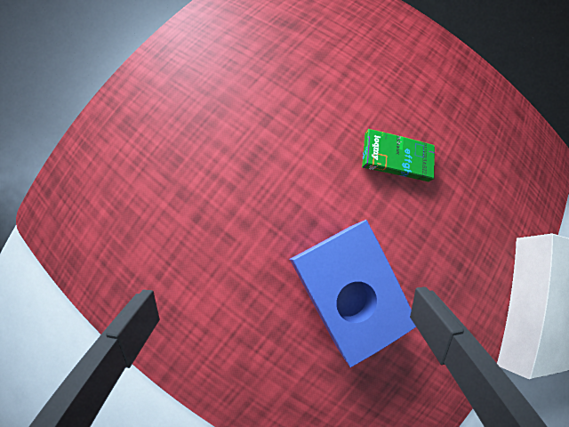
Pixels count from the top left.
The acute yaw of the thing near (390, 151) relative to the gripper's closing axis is 10°.
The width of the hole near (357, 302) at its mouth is 25 millimeters.
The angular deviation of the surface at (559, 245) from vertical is 90°.
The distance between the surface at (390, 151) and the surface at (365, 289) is 104 millimeters.
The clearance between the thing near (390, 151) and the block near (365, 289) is 47 millimeters.
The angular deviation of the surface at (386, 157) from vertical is 90°.
